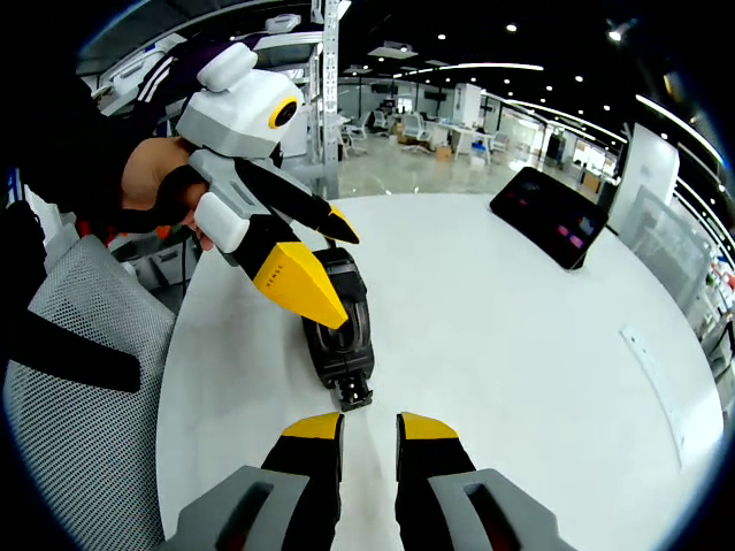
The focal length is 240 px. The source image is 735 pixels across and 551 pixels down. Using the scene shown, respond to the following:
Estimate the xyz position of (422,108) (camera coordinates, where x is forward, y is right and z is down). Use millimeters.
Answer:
(4610, 1256, -3918)

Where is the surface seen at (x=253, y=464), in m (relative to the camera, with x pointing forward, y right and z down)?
(0.124, -0.085, 0.136)

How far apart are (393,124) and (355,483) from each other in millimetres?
5374

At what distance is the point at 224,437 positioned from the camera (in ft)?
0.449

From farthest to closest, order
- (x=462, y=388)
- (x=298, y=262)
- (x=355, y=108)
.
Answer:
(x=355, y=108), (x=462, y=388), (x=298, y=262)

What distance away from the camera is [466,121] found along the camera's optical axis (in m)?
4.025

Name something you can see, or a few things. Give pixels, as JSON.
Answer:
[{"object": "mesh chair", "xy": [69, 380]}]

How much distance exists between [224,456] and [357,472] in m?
0.104

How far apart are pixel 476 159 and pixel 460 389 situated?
15.327 ft

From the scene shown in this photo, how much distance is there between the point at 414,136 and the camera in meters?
3.969

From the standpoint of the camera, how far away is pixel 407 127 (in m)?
4.021

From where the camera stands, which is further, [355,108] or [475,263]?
[355,108]

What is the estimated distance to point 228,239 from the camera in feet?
0.332

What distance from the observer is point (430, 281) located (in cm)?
28.3

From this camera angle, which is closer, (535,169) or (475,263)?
(475,263)

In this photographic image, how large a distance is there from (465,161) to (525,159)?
5.731 feet

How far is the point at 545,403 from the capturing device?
0.497 ft

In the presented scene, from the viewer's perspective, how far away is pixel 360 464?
0.131 m
